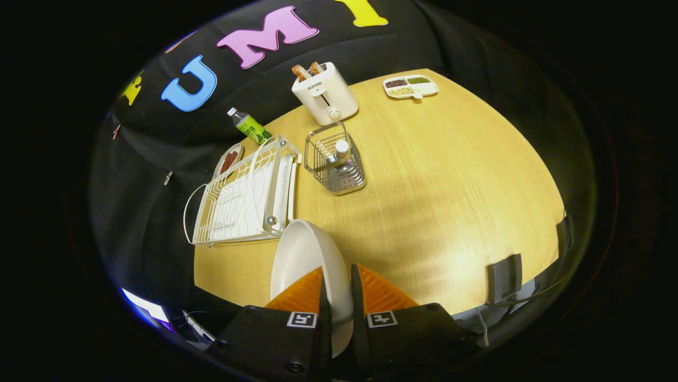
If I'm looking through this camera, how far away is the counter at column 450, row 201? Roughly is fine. approximately 22 cm
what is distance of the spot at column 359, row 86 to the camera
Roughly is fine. approximately 49 cm
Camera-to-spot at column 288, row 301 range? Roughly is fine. approximately 8 cm
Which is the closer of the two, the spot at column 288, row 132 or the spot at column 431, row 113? the spot at column 431, row 113
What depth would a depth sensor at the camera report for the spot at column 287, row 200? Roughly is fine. approximately 34 cm
